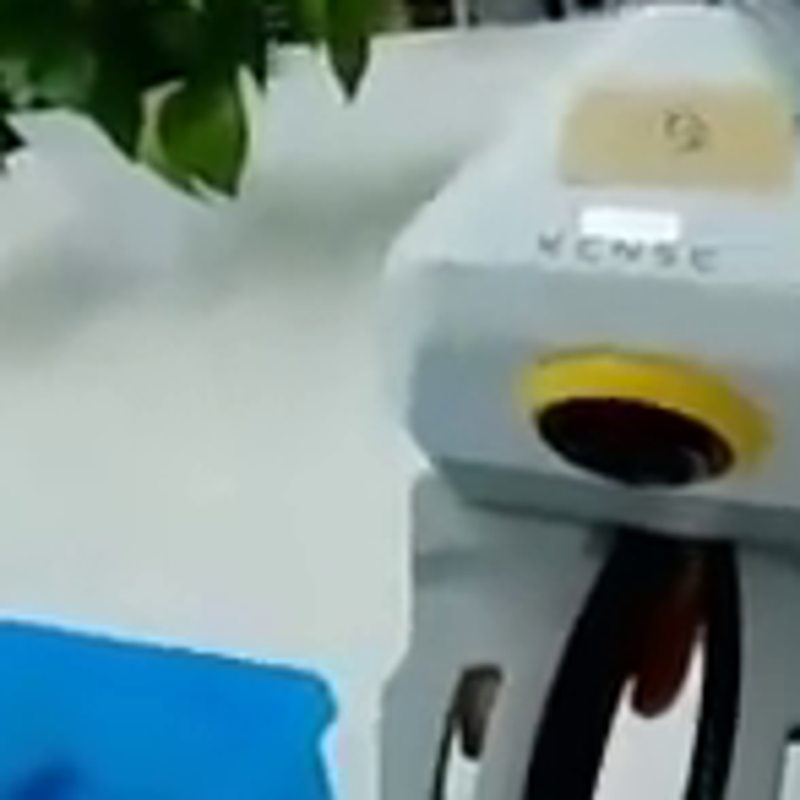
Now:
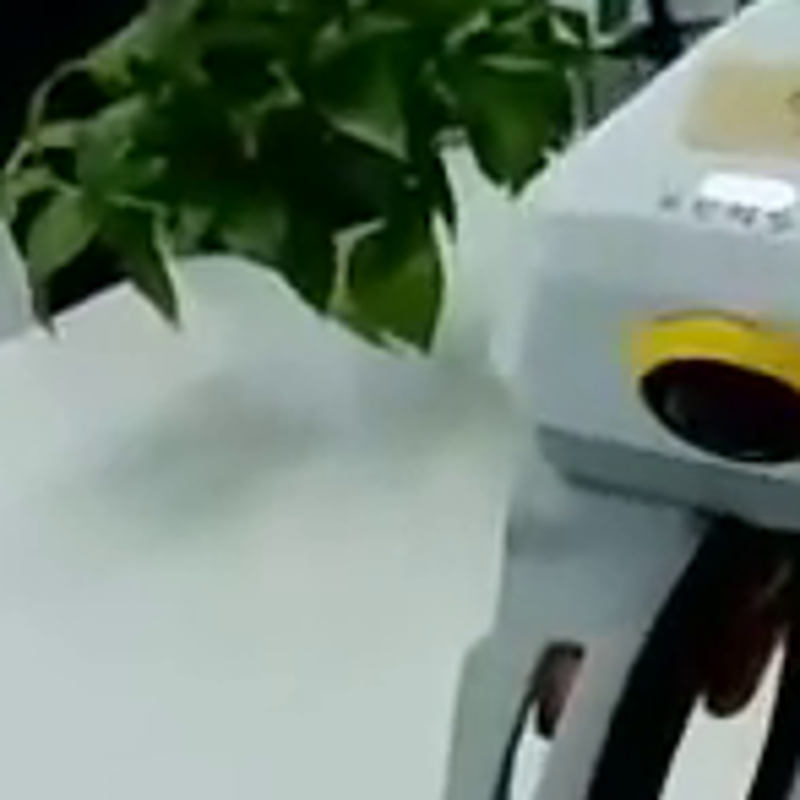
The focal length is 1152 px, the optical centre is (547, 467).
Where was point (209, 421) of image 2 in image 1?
[49, 269]
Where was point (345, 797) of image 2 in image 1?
[87, 568]
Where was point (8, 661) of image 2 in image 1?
out of view
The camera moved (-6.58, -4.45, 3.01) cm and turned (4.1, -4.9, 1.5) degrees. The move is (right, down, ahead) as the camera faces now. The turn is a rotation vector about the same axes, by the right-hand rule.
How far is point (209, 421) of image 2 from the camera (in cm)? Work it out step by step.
Same point in image 1: (49, 269)
Lens distortion: too large to triangulate
Depth by eye ~ 78.9 cm
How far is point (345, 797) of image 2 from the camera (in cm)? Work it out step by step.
Same point in image 1: (87, 568)
Lens distortion: too large to triangulate
Depth by eye ~ 39.0 cm
